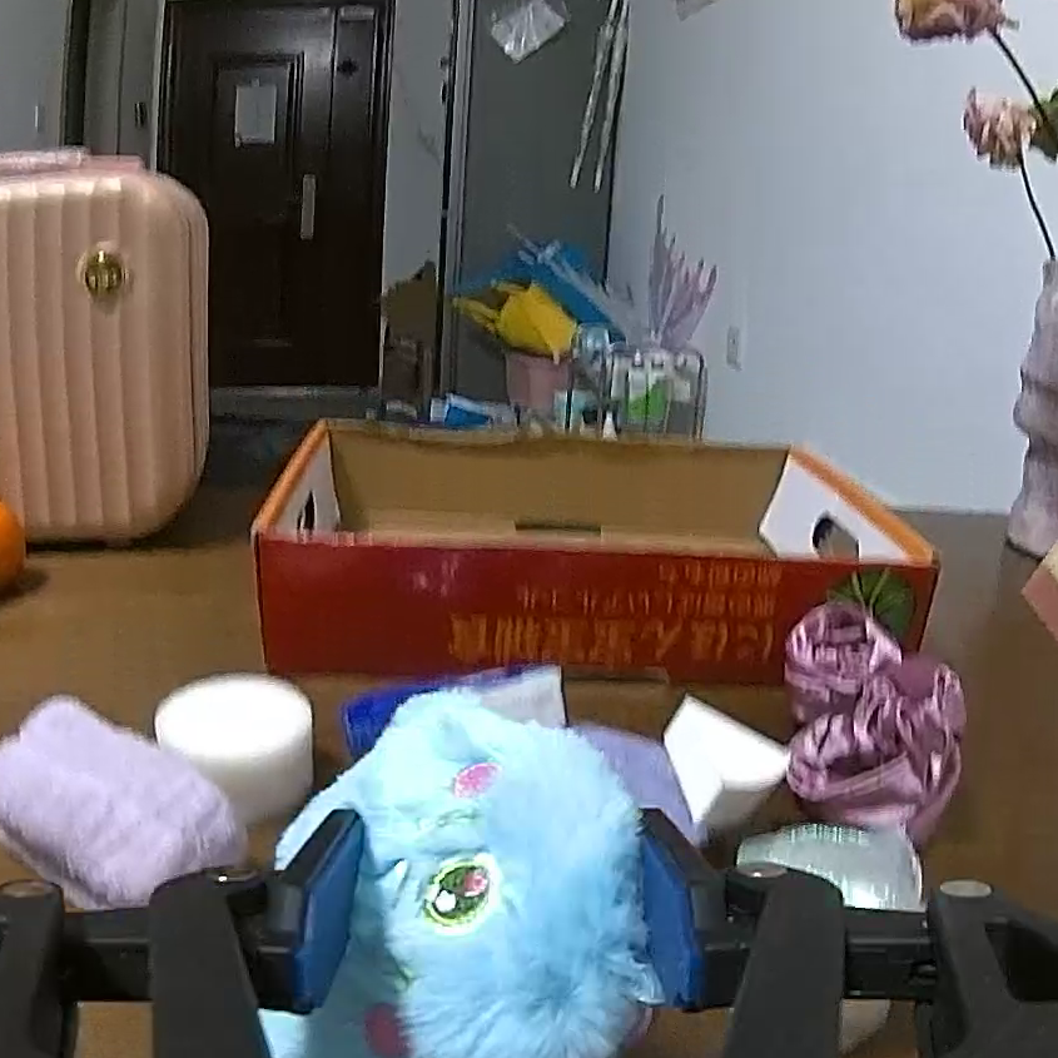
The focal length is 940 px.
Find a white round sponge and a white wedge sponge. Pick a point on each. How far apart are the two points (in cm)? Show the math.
White round sponge: pixel (237, 738), depth ≈ 32.1 cm
White wedge sponge: pixel (725, 769), depth ≈ 30.5 cm
Difference across the image ≈ 16.9 cm
Depth difference = 32.1 - 30.5 = 1.6 cm
Distance = √(difference across the image² + depth difference²) = √(16.9² + 1.6²) = 17.0 cm
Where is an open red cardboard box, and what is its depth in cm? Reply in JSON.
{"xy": [594, 594], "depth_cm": 41.7}
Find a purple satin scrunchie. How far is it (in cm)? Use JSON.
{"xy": [875, 725], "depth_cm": 33.7}
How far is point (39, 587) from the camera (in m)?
0.510
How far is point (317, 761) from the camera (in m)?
0.367
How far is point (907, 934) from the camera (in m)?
0.094
